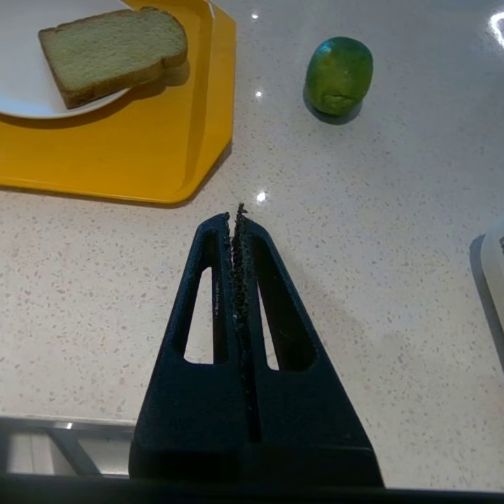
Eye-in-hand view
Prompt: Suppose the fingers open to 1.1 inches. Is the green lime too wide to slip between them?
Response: Yes.

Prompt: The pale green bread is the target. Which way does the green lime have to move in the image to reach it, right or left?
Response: Left.

